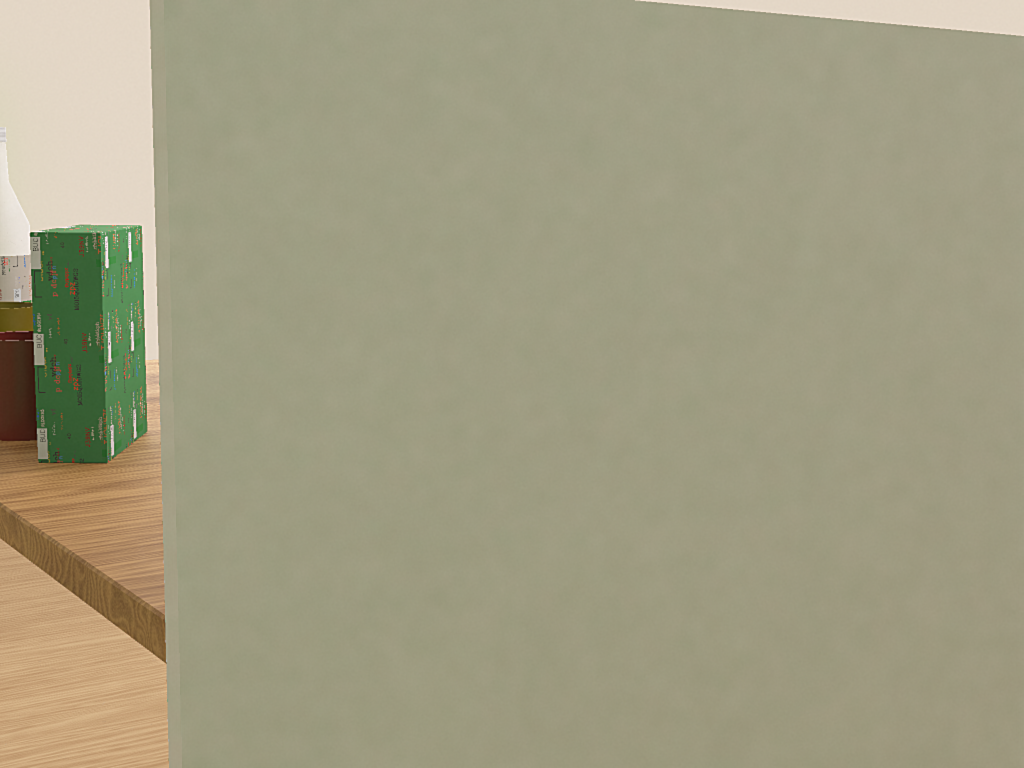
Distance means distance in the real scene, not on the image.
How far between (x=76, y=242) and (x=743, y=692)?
67.3 cm

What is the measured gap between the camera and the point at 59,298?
127.1cm

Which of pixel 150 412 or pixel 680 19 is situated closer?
pixel 680 19

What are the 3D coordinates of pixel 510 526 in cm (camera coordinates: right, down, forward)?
(-0.1, 9.1, 93.8)

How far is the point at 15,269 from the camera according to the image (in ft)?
5.739

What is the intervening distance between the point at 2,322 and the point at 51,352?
0.390 metres

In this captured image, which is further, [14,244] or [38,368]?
[14,244]

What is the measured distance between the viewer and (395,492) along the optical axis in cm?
88.5

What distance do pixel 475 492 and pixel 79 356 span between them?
0.513 m

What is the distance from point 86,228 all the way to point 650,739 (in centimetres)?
69.3

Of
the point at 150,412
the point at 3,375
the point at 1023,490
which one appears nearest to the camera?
the point at 1023,490

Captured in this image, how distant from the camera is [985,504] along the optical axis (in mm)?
1213

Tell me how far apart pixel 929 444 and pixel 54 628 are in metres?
2.577

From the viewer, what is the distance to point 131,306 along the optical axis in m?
1.375

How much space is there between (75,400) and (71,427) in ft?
0.080

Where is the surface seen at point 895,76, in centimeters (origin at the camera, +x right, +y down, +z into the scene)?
(28.4, -22.8, 108.6)

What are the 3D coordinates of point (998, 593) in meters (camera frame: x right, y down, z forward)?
(0.410, 0.177, 1.238)

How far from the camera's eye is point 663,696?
103.3cm

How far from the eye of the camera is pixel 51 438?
128.9 cm

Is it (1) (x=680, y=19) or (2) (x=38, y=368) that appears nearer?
(1) (x=680, y=19)

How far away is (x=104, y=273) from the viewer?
127.7 centimetres

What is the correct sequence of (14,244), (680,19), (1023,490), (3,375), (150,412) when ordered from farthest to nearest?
(14,244), (150,412), (3,375), (1023,490), (680,19)

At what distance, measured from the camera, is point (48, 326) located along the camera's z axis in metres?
1.274
